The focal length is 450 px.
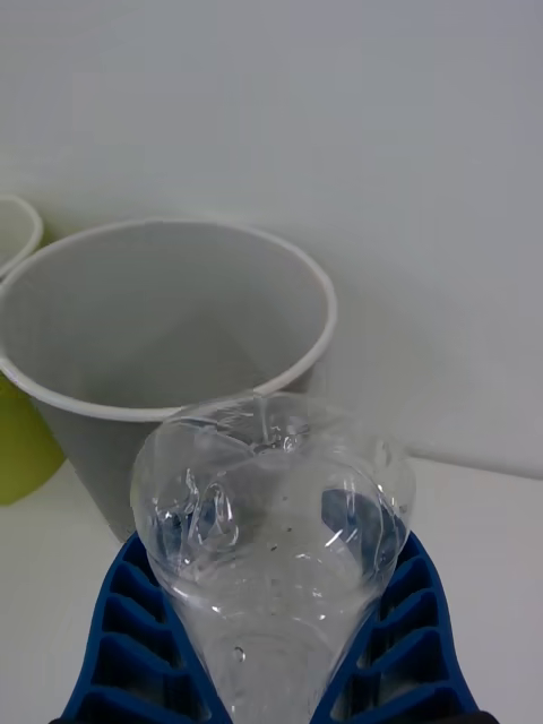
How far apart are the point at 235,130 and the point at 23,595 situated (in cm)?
38.7

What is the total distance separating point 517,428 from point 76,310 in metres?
0.417

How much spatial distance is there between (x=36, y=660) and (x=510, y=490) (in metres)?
0.448

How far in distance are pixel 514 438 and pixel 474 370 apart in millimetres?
105

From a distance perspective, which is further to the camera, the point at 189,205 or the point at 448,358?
the point at 448,358

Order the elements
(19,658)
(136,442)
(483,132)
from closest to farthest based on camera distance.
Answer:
(136,442), (483,132), (19,658)

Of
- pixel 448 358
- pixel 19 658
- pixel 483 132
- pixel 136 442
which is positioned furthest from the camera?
pixel 448 358

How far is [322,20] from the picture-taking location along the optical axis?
25.2 cm

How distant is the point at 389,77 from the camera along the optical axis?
26.4 cm

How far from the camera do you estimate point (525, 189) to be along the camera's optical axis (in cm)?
29.1

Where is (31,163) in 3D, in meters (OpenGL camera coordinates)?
(-0.186, 0.160, -0.347)

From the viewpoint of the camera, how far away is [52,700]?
30.2cm

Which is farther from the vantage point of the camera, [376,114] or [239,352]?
[239,352]

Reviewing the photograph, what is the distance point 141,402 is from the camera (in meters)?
0.420

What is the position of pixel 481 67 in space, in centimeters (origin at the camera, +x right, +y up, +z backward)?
(12.3, 17.2, -25.3)

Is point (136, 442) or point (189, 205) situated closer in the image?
point (136, 442)

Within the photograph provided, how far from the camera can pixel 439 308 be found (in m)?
0.364

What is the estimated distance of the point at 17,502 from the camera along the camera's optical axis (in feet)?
1.330

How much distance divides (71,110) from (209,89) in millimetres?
105

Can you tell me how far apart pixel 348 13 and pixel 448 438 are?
1.247ft

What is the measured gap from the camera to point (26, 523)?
1.289 feet

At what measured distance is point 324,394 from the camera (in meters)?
0.452

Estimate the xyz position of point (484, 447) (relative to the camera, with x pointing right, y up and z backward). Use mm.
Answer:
(229, -86, -464)
